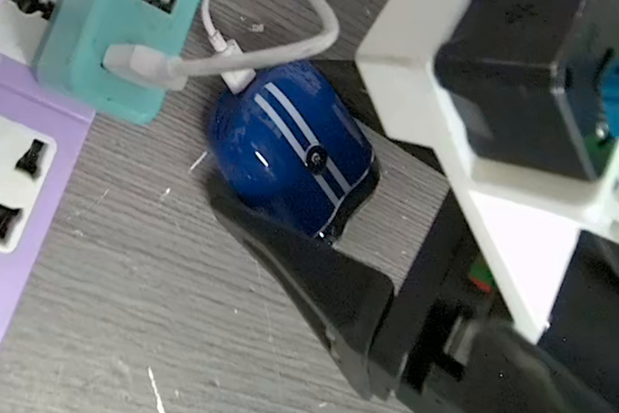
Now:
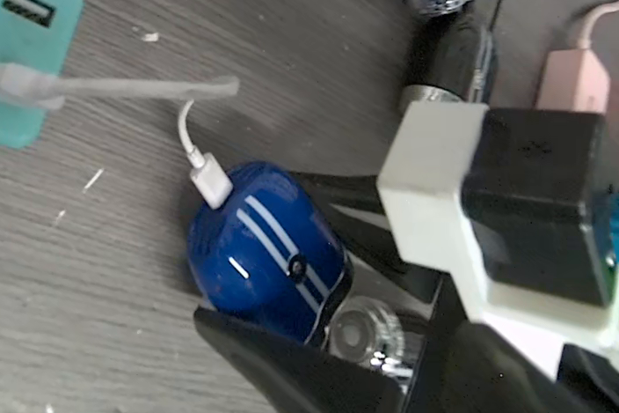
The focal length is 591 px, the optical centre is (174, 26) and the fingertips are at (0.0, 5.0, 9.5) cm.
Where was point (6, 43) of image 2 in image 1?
[133, 27]
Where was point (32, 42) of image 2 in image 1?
[156, 27]
